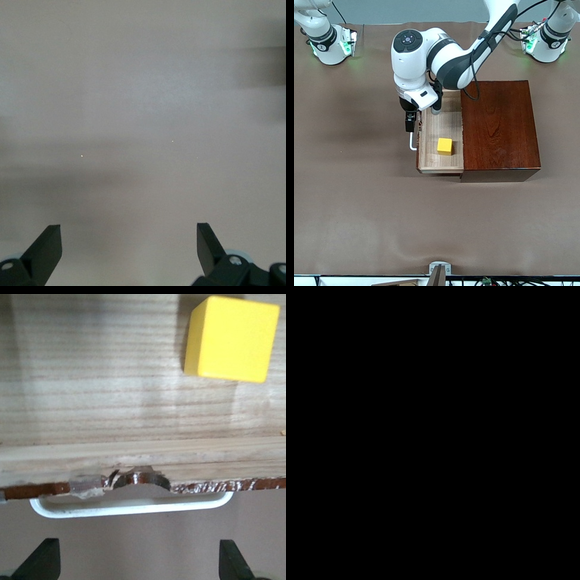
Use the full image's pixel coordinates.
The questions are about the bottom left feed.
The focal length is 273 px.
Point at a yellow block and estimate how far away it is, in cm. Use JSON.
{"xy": [231, 339], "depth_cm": 17.6}
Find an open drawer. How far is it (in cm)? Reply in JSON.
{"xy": [141, 463], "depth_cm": 20.4}
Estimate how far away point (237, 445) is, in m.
0.225
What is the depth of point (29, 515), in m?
0.359
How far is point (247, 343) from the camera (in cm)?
17.8
